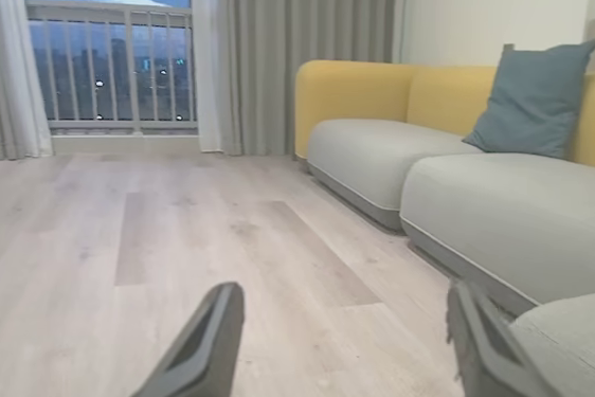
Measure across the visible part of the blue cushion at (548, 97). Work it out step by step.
True span ≈ 36.9 cm
Edges: (493, 84), (582, 106)
Span in pixels = √((582 − 493)² + (106 − 84)²) = 92 px
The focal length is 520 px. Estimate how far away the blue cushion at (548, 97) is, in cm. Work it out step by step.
Distance from the camera = focal length × true span / span in pixels = 520 × 36.9 / 92 = 208.6 cm
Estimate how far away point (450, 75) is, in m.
2.66
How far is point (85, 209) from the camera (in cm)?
222.4
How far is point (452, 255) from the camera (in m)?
1.60
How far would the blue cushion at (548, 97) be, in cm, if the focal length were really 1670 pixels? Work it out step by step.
Distance from the camera = focal length × true span / span in pixels = 1670 × 36.9 / 92 = 669.8 cm
